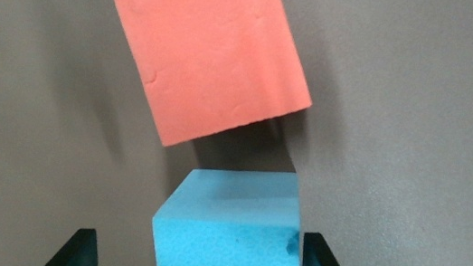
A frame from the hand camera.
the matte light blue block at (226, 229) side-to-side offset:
right by 12mm
